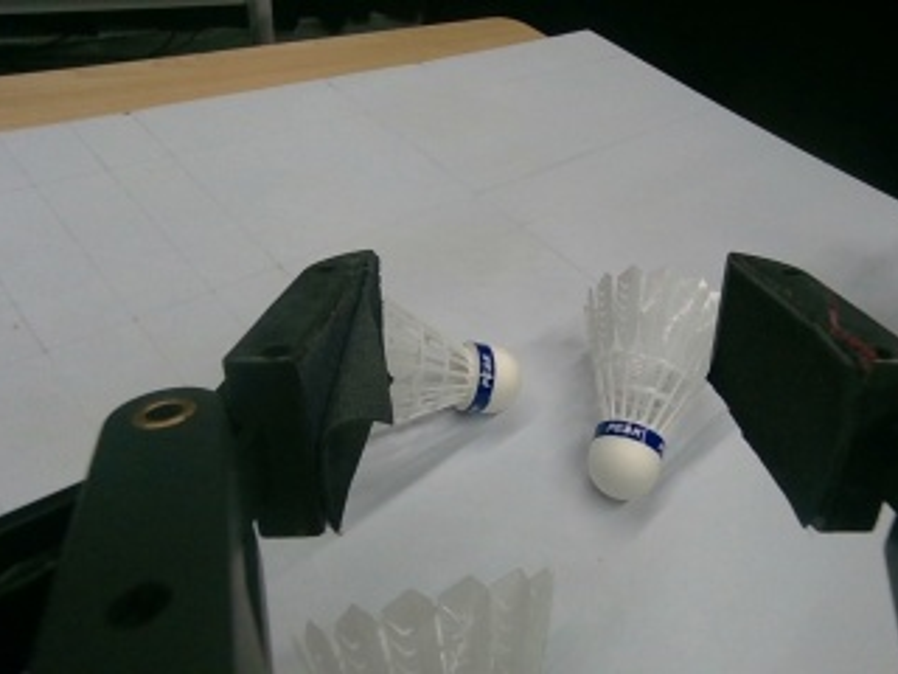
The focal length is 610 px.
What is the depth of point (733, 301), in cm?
10.4
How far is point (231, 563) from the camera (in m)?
0.054
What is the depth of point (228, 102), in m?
0.354
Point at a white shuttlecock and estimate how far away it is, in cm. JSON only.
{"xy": [649, 310], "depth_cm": 22.3}
